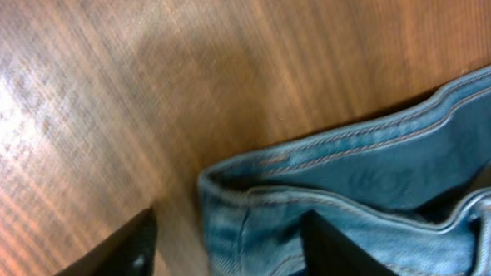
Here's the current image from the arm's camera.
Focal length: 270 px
1. Operator question: how far should I jog the arm left/right and up/down to center on the denim at pixel (362, 172)?
5 cm to the right, then 1 cm up.
2. How far must the end effector move forward until its tips are level with the denim at pixel (362, 172)?
2 cm.
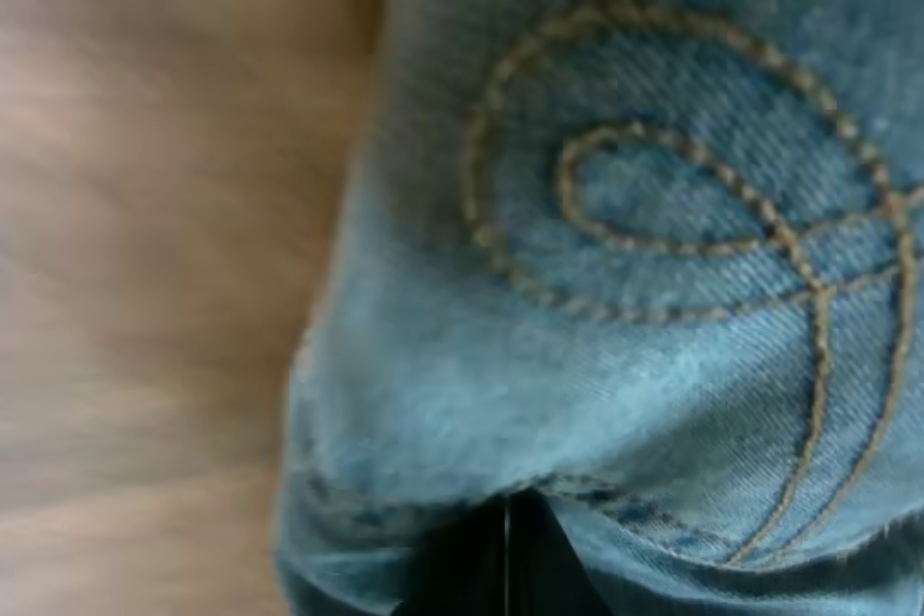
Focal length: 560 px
3. Operator question: how far should I jog the arm left/right and up/down to center on the denim at pixel (685, 310)?
3 cm to the right, then 4 cm up.
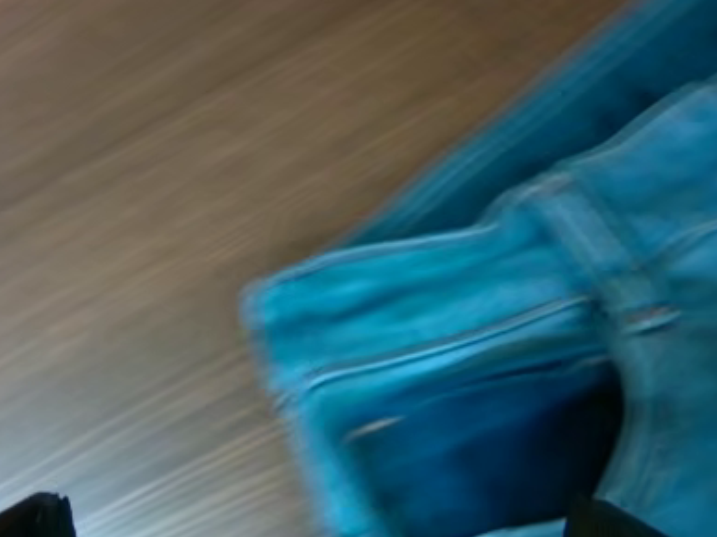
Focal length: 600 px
4. Operator question: how far should I jog the arm left/right and up/down to center on the denim at pixel (617, 332)?
8 cm to the right, then 0 cm up.
